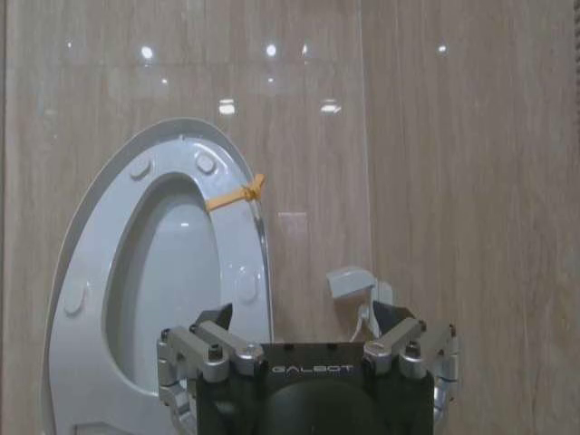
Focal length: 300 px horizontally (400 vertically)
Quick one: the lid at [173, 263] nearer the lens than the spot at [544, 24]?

no

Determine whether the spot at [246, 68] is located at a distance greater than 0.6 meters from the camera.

yes

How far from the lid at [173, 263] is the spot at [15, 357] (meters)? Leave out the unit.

0.573

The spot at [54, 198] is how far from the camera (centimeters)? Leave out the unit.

84.1

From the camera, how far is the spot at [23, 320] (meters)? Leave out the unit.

0.797

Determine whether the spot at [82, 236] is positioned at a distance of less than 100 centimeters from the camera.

yes

